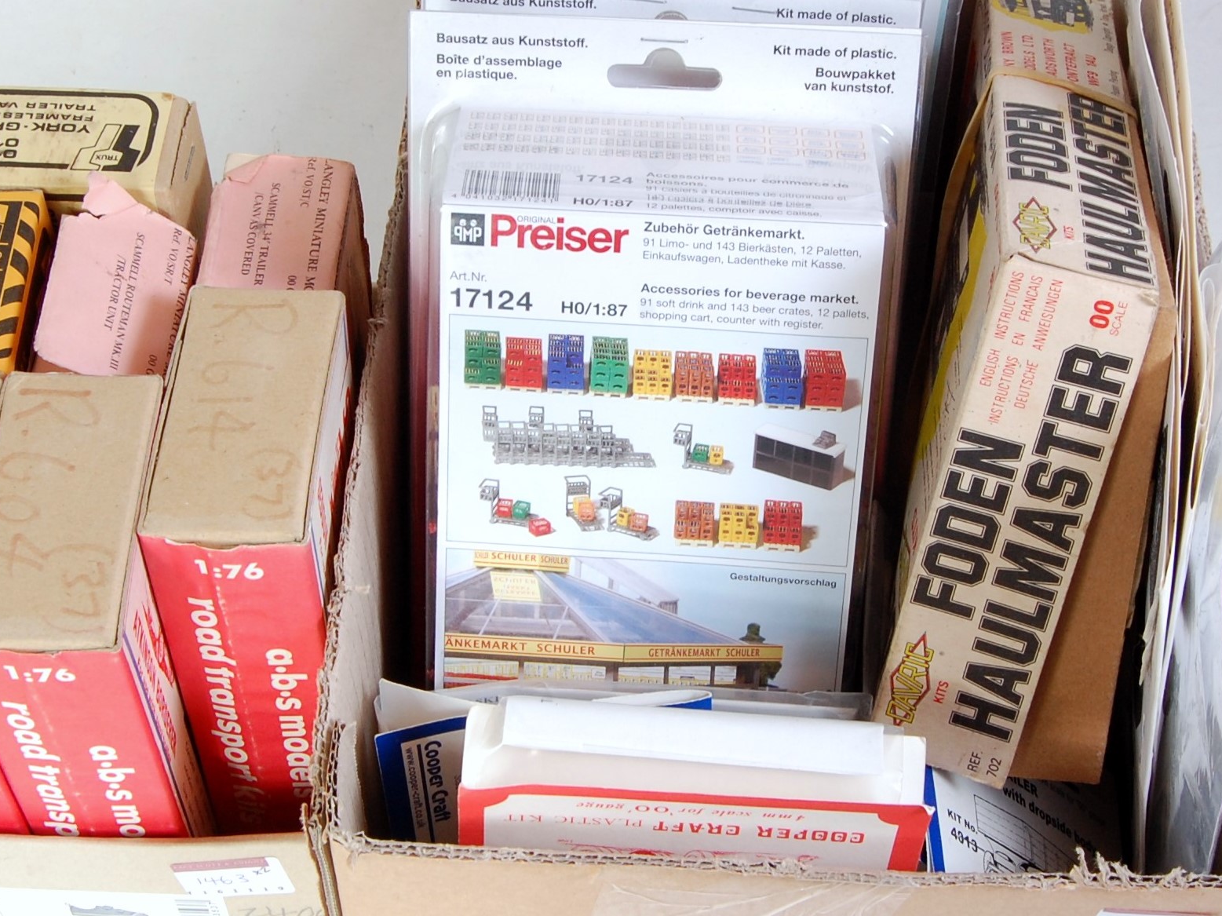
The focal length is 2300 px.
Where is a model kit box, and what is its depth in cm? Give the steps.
Position in the image: (1026, 422)
Opposite edges: (976, 775), (1077, 94)
Span in the image = √((1077 − 976)² + (775 − 94)²) = 688 px
Real span ≈ 17.8 cm
Distance = focal length × real span ÷ span in the image = 2300 × 17.8 ÷ 688 = 59.5 cm
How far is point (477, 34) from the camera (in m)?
0.629
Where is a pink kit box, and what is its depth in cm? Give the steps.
Position in the image: (290, 231)
Opposite edges: (219, 183), (370, 288)
Span in the image = √((370 − 219)² + (288 − 183)²) = 184 px
Real span ≈ 5.3 cm
Distance = focal length × real span ÷ span in the image = 2300 × 5.3 ÷ 184 = 66.2 cm
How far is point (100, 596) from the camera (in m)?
0.557
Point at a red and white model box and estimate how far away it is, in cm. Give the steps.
Position in the image: (250, 534)
Opposite edges: (241, 831), (255, 293)
Span in the image = √((255 − 241)² + (831 − 293)²) = 538 px
Real span ≈ 13.9 cm
Distance = focal length × real span ÷ span in the image = 2300 × 13.9 ÷ 538 = 59.4 cm
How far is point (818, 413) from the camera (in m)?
0.626
